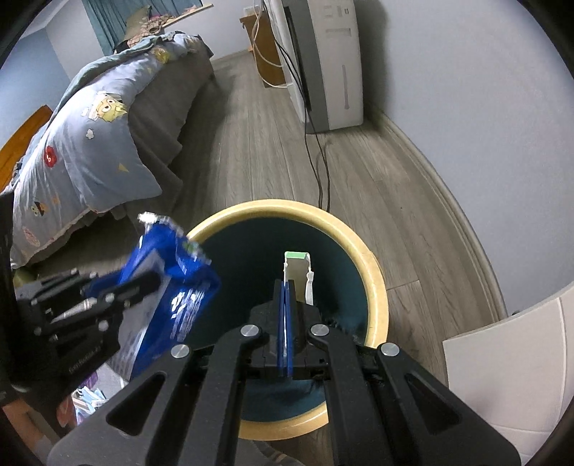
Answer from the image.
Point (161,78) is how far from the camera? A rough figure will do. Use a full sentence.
Point (161,78) appears at a camera distance of 67 cm.
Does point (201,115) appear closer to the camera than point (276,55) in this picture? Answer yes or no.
no
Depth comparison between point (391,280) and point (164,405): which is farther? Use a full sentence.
Of point (391,280) and point (164,405), the more distant from the viewpoint is point (391,280).
